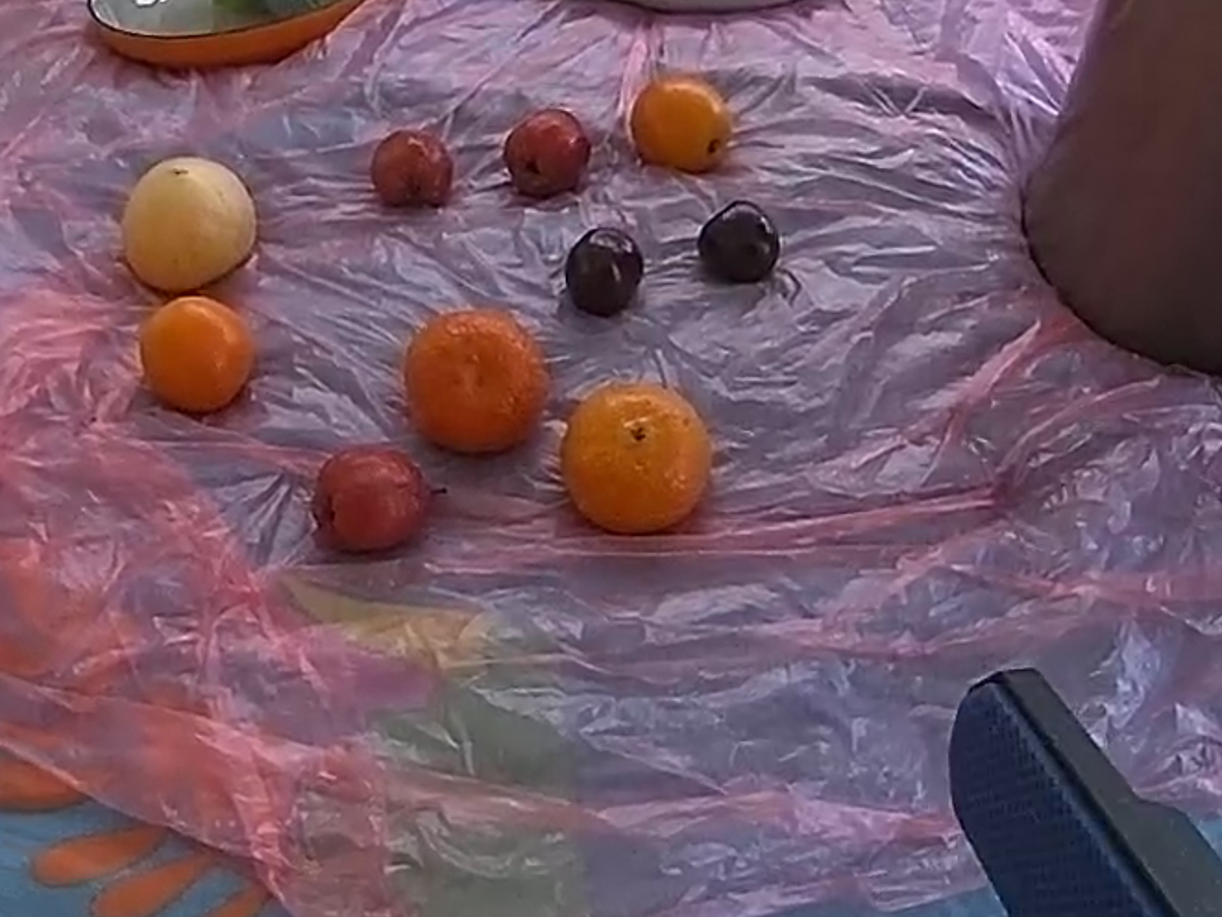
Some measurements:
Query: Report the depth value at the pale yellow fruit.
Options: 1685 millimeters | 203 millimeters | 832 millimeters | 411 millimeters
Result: 411 millimeters
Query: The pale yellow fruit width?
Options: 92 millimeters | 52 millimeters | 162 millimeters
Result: 52 millimeters
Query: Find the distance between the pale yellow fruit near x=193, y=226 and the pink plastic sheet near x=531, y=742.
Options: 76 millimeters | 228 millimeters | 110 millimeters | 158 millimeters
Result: 228 millimeters
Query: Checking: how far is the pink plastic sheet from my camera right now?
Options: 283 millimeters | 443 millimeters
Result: 283 millimeters
